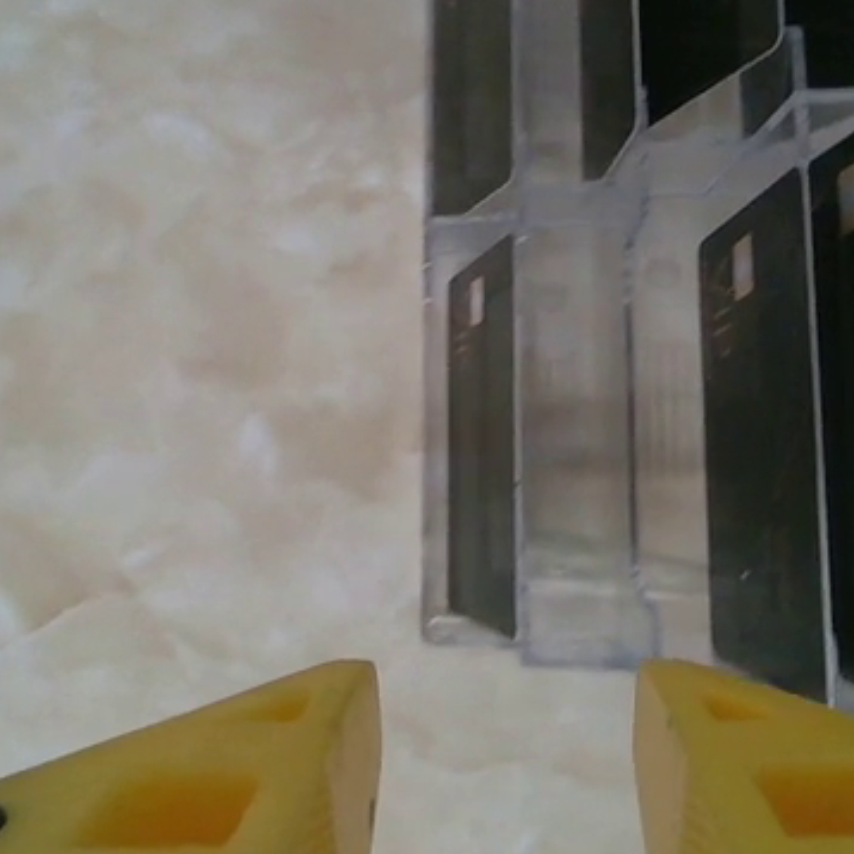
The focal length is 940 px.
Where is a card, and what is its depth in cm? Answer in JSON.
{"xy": [483, 454], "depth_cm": 21.4}
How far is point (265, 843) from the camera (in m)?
0.060
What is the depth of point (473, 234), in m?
0.224
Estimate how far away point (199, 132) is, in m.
0.268
